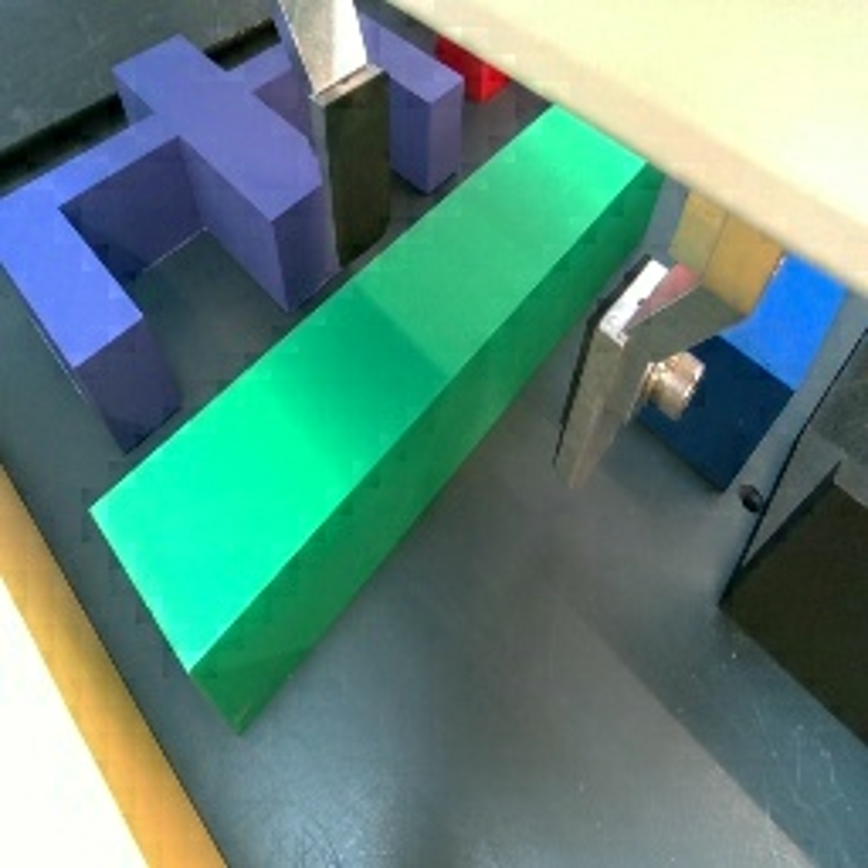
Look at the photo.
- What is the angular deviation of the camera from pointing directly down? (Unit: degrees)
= 36
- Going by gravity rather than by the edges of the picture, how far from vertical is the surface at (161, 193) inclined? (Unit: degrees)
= 1
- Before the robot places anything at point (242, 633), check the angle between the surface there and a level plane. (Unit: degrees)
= 89
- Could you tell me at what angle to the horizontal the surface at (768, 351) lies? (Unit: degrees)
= 1
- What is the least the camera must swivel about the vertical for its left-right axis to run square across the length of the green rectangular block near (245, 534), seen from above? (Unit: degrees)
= 39
